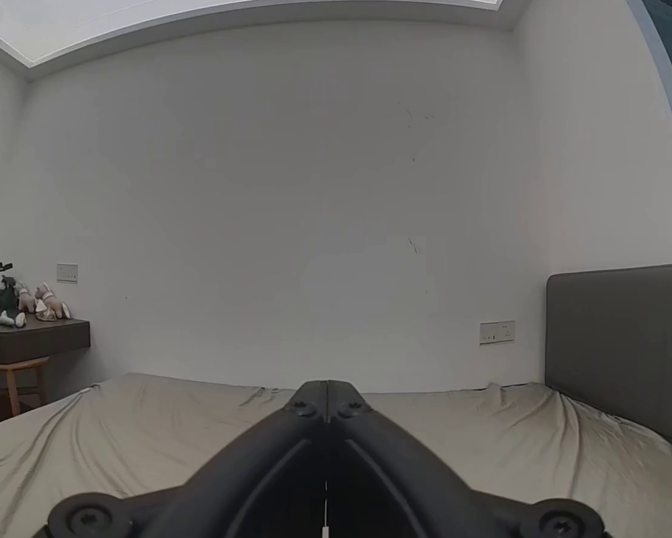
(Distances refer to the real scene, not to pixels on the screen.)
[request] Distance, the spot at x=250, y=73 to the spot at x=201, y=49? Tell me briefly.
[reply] About 0.38 m, straight-line.
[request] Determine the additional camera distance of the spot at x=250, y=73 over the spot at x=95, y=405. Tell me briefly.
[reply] About 0.51 m.
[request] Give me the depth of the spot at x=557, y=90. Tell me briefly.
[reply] Approximately 1.20 m.
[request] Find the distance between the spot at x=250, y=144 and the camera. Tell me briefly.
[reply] 1.50 m from the camera.
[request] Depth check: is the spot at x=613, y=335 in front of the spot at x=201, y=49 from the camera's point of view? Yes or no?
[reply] yes
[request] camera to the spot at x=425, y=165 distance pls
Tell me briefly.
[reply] About 1.46 m from the camera.
